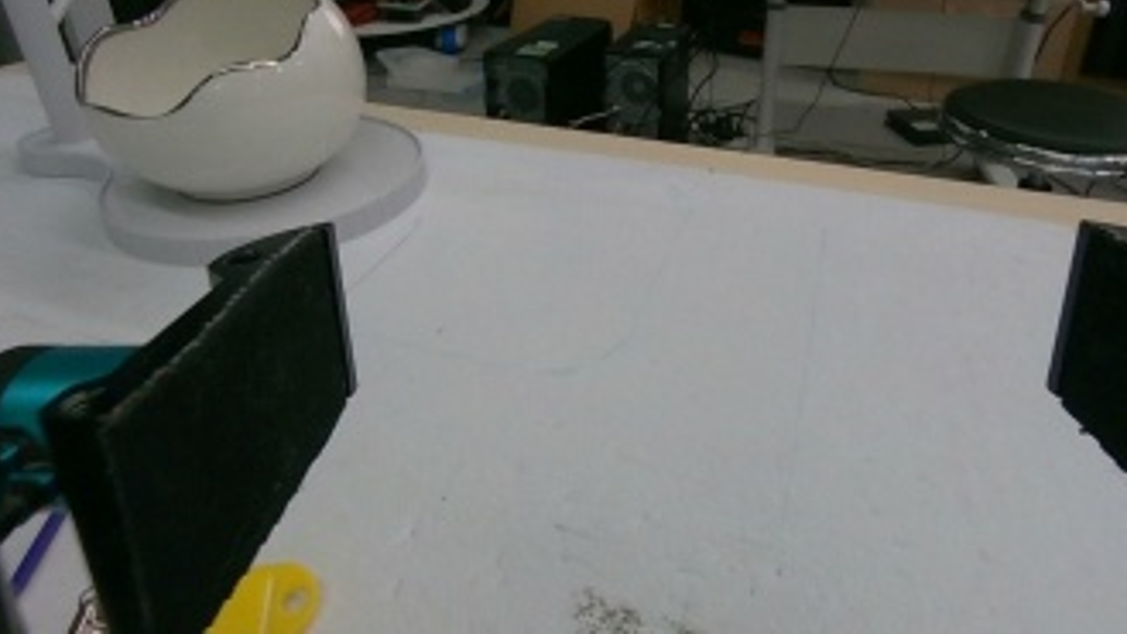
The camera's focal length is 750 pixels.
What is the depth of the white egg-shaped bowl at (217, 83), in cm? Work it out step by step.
Physical size: about 12.5 cm
Edge pixels: (108, 152), (350, 31)
Size in pixels = sqrt((350 - 108)^2 + (152 - 31)^2) = 271 px
Depth = focal length * physical size / size in pixels = 750 * 12.5 / 271 = 34.6 cm
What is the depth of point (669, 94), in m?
1.854
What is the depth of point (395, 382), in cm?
28.1
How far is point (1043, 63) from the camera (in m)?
2.116
